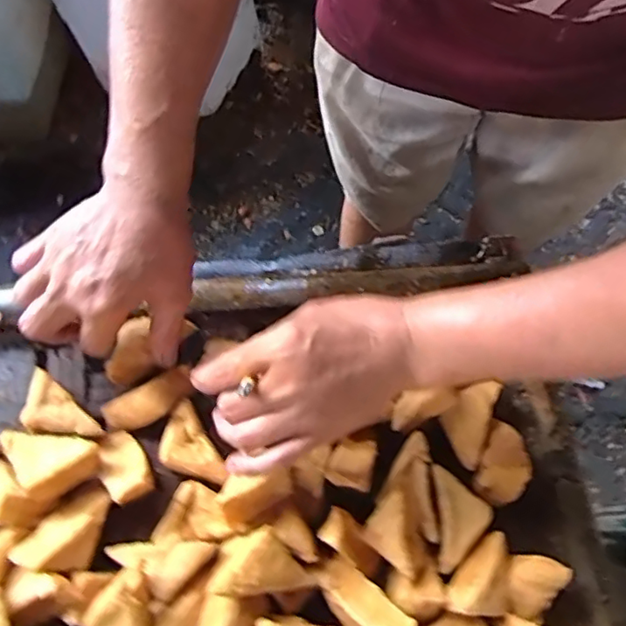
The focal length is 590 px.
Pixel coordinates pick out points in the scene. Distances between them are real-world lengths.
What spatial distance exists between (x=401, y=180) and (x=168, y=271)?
1.263 feet

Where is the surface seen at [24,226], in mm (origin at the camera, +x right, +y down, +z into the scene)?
(-535, -160, 1090)

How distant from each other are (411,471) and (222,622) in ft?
0.55

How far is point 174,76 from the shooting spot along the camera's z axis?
362 mm

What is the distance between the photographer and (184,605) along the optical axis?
1.312ft

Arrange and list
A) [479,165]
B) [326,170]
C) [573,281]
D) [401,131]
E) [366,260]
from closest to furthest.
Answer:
[573,281], [366,260], [401,131], [479,165], [326,170]

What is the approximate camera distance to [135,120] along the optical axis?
36.9 cm

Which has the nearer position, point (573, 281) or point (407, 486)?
point (573, 281)

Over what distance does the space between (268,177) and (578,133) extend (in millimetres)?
739

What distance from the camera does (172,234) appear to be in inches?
15.41

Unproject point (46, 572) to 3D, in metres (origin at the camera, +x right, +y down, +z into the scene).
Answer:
(-0.175, 0.170, 0.386)

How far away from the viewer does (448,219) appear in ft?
3.95

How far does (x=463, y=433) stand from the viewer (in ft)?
1.49

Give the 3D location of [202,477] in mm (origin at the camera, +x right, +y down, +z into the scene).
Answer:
(-81, 121, 431)

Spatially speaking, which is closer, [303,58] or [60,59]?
[60,59]

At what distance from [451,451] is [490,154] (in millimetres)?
372

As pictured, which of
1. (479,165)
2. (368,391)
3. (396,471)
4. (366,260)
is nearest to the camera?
(368,391)

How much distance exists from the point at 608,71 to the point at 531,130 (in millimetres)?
110

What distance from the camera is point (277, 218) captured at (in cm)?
119.4

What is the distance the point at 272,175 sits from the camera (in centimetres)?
121.8

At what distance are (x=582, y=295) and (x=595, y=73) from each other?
0.27m

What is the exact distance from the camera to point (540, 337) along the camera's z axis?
0.32 metres

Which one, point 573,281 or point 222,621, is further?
point 222,621
